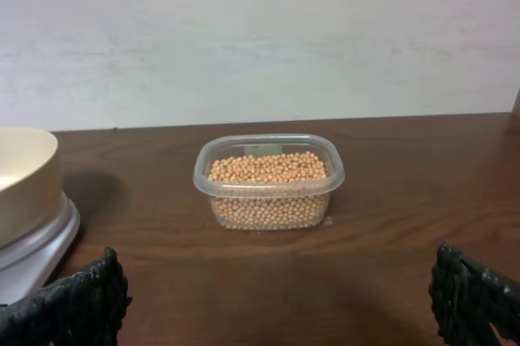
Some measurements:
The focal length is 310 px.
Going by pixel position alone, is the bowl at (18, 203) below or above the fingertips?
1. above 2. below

1.

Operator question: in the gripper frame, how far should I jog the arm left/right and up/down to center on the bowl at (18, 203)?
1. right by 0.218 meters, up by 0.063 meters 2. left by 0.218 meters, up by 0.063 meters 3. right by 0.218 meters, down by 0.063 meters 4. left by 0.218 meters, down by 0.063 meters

4.

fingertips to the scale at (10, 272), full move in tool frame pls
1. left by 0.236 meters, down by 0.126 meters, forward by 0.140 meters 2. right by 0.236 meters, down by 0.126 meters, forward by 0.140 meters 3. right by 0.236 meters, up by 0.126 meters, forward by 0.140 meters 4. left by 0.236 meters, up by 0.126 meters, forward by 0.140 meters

1.

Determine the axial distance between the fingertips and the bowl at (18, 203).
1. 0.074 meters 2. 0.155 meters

2.

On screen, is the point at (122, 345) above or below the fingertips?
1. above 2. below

2.

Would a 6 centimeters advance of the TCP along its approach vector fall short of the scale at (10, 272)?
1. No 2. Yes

2.

